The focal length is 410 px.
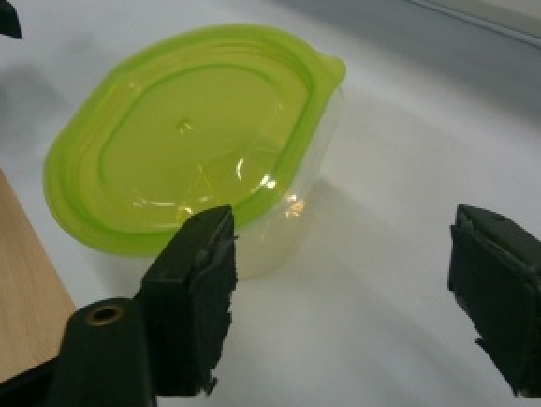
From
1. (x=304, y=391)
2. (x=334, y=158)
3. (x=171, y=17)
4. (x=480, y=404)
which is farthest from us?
(x=171, y=17)

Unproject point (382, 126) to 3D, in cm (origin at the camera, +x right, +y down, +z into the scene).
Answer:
(5.6, -3.8, 20.0)

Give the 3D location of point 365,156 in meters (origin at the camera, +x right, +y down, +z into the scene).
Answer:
(0.046, -0.023, 0.194)

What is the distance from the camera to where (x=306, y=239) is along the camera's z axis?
18.1cm

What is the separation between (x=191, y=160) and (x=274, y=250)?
0.190 ft

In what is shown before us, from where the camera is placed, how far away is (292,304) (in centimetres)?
16.8

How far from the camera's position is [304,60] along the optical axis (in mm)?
150

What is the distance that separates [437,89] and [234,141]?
0.116m

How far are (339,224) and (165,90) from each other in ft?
0.302

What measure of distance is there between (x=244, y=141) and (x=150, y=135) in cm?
3.9

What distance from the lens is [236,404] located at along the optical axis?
0.155 meters

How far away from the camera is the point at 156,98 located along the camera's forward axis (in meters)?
0.171

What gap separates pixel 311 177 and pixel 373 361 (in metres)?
0.087

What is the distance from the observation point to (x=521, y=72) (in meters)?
0.189

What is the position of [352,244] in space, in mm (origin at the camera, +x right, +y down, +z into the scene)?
(36, 18, 172)

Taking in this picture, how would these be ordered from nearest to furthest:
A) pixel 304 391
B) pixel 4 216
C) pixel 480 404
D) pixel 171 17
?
pixel 480 404
pixel 304 391
pixel 4 216
pixel 171 17

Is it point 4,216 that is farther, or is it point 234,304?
point 4,216

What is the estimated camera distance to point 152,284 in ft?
0.227

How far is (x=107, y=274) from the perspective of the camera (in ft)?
0.686

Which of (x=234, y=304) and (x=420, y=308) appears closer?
(x=420, y=308)

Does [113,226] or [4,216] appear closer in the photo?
[113,226]

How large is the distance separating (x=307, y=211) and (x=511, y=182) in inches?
3.50

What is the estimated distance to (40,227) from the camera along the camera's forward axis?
0.791 feet
